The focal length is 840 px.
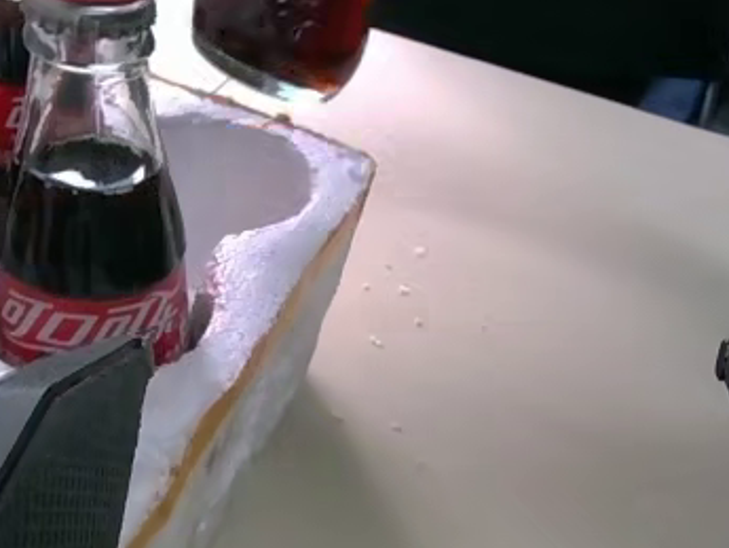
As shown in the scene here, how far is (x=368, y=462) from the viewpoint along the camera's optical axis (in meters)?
0.325

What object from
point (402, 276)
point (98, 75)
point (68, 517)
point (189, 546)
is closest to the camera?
point (68, 517)

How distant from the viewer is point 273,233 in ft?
0.876

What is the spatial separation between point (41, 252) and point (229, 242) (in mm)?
70

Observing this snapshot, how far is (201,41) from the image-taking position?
0.284m

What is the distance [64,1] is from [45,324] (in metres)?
0.078

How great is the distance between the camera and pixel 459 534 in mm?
305

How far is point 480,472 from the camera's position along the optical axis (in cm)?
33.2

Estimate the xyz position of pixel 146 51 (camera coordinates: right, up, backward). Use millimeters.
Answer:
(-50, 51, -192)

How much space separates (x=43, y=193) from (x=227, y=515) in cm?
14.3

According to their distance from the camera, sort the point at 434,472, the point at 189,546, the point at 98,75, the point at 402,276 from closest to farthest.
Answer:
the point at 98,75, the point at 189,546, the point at 434,472, the point at 402,276

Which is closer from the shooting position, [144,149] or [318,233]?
[144,149]

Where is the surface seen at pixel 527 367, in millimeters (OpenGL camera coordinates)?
(76, -44, -390)

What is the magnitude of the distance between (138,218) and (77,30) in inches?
1.83

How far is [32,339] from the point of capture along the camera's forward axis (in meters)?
0.209

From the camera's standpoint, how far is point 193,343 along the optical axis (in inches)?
9.29

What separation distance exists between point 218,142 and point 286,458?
4.78 inches

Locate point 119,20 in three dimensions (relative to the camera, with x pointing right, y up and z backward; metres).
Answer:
(-0.053, 0.055, -0.182)

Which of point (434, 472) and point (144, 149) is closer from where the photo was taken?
point (144, 149)

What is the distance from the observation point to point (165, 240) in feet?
0.698

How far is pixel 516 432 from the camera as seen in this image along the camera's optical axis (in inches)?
13.94

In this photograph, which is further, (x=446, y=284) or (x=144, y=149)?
(x=446, y=284)

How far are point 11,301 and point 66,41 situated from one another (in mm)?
69
